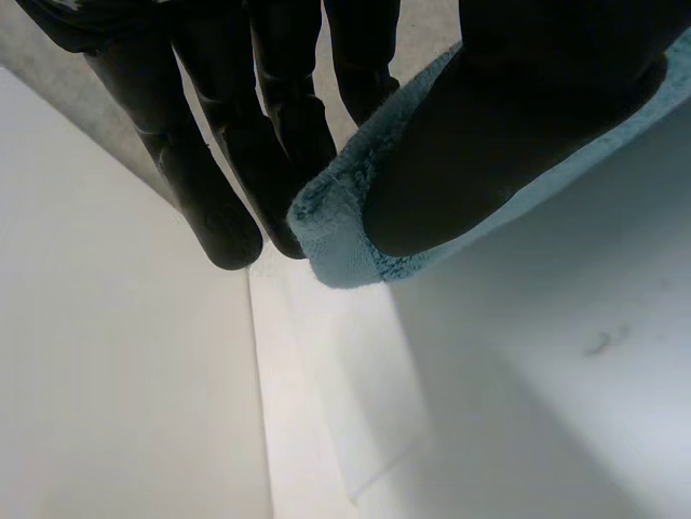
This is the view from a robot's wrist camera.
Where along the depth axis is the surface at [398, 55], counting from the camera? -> Maybe 27.6 inches.
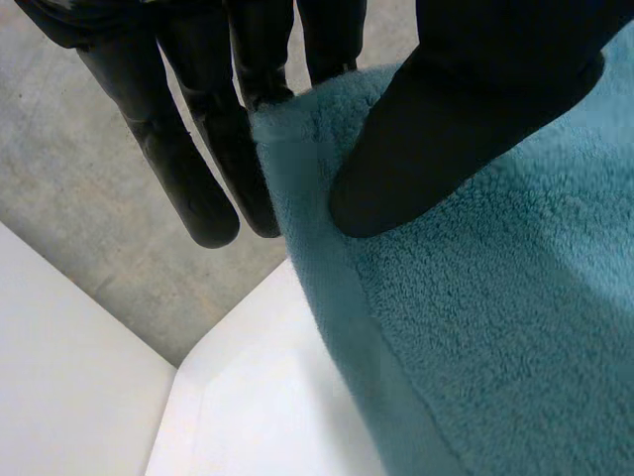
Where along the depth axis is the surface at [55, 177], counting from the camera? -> Maybe 18.1 inches.
